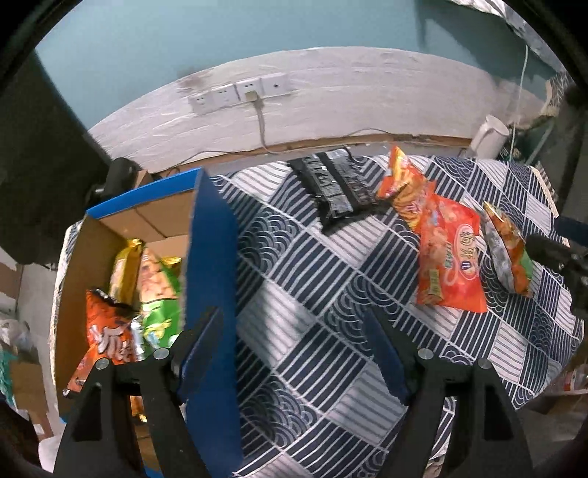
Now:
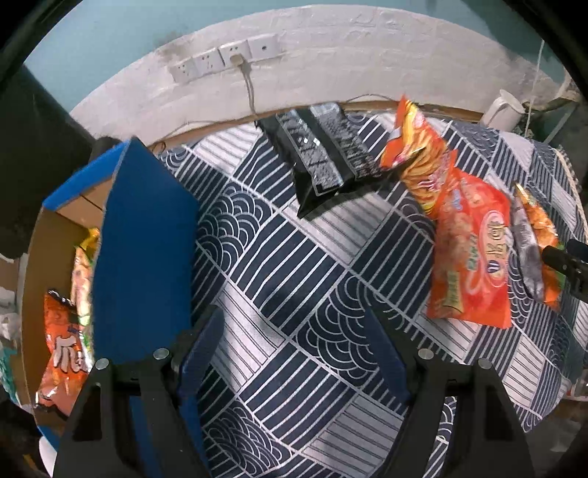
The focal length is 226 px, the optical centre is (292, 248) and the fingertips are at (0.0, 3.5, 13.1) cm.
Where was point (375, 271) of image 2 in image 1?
[376, 271]
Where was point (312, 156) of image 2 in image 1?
[330, 190]
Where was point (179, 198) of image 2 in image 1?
[227, 218]
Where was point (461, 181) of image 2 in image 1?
[439, 204]
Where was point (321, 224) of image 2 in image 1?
[336, 239]
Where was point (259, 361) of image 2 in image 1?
[293, 338]
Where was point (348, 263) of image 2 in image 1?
[356, 266]
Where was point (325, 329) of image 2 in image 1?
[342, 312]
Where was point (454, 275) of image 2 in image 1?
[434, 271]
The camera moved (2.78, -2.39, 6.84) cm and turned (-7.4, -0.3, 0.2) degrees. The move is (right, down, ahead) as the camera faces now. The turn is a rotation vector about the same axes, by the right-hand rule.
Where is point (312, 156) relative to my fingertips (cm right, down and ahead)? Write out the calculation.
Match in image 1: (330, 190)
Lens distortion: small
With the camera's turn undone = (330, 190) rotated by (7.4, 0.3, -0.2) degrees = (333, 157)
Shift in x = 333 - 312 = 21 px
Pixels from centre = 333 - 292 = 41 px
Depth = (focal length · move right - pixels from centre · move ahead) / shift = (226 · 2.78 - 41 · 6.84) / 21 = (628.28 - 280.44) / 21 = 347.84 / 21 = 16.6 cm
Right of the camera ≈ 1.6 cm
Down from the camera ≈ -7.1 cm
From the fingertips = (right, down, depth) - fingertips = (1.6, -7.1, 16.6) - (0.0, 3.5, 13.1) = (1.6, -10.6, 3.5) cm
Between the fingers? no
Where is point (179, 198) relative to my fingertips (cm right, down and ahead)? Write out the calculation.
Match in image 1: (227, 218)
Lens distortion: too large to triangulate
Estimated depth ≈ 18.3 cm
Right of the camera ≈ -10.2 cm
Down from the camera ≈ -4.5 cm
From the fingertips = (right, down, depth) - fingertips = (-10.2, -4.5, 18.3) - (0.0, 3.5, 13.1) = (-10.2, -8.0, 5.2) cm
Between the fingers? no
